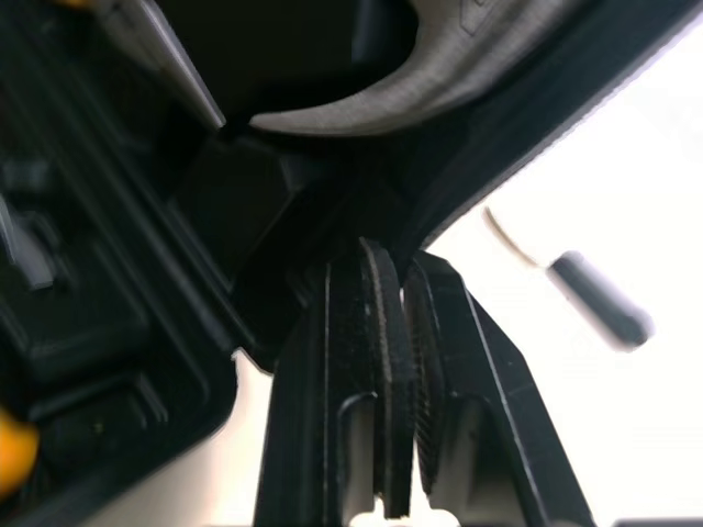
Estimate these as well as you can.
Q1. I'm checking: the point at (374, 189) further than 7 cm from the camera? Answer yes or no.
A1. Yes.

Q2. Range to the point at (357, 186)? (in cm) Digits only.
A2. 9.6

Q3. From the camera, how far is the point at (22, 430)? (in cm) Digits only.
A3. 9.9

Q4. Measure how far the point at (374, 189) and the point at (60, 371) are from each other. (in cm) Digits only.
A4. 9.0

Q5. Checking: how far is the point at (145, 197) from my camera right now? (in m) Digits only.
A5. 0.125

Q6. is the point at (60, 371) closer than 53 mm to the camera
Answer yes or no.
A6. No.

